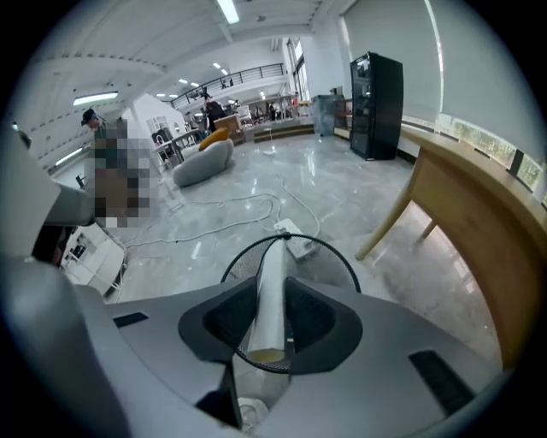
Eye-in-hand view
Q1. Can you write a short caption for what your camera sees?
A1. A gripper holds a pale cylindrical object above a shiny floor in a large, bright indoor space.

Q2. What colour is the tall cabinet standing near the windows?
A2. The tall cabinet is black.

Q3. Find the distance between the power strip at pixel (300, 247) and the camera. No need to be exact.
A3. 0.50 meters

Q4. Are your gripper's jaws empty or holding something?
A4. Holding something

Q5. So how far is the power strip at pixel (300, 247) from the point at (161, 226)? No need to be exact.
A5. 1.12 meters

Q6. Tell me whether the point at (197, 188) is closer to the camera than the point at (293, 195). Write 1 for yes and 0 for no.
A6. 0

